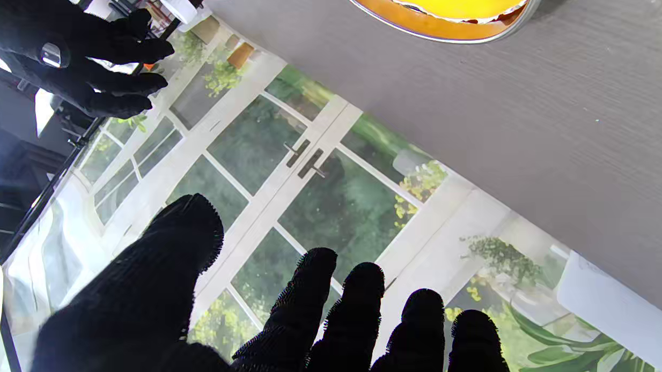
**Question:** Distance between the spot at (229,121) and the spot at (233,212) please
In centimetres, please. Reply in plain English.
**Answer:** Close to 24.6 cm.

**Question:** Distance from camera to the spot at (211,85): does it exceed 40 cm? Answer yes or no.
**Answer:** Yes.

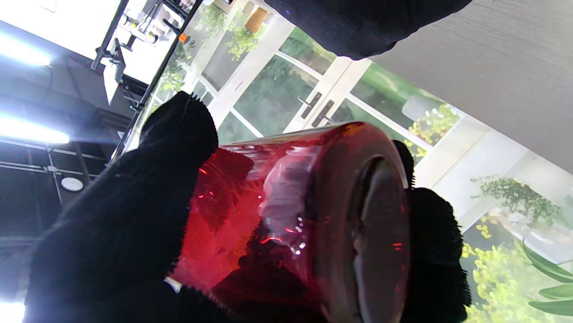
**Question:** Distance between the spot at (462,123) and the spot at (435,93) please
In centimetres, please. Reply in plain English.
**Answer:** Close to 7.2 cm.

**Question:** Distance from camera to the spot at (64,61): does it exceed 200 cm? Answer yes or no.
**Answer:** Yes.

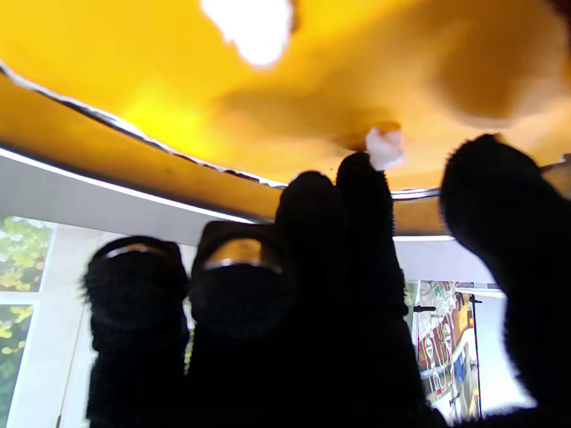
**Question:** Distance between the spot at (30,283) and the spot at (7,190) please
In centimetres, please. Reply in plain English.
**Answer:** Close to 14.2 cm.

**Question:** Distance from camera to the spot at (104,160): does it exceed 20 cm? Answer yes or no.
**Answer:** No.

